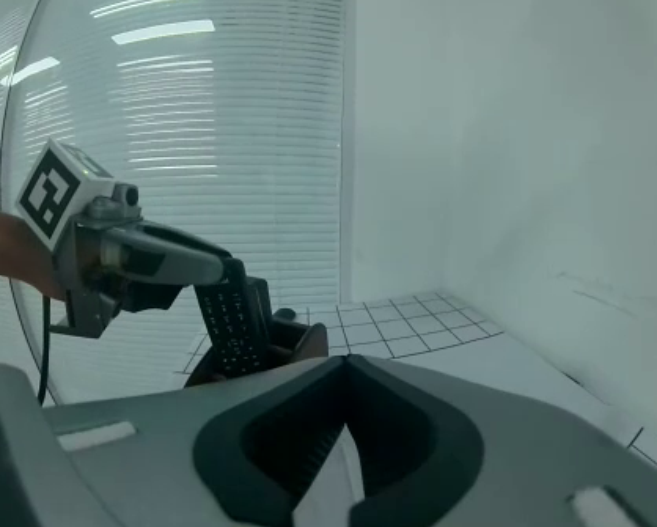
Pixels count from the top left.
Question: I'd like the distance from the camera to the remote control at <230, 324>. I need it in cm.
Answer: 21.5 centimetres

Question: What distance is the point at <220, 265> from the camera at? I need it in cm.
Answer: 19.5 centimetres

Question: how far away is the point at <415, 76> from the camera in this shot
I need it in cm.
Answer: 46.8 centimetres

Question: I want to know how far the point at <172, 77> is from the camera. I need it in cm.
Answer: 42.3 centimetres

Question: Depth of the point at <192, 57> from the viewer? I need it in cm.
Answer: 41.5 centimetres

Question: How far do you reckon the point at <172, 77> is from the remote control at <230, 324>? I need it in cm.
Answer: 60.7 centimetres

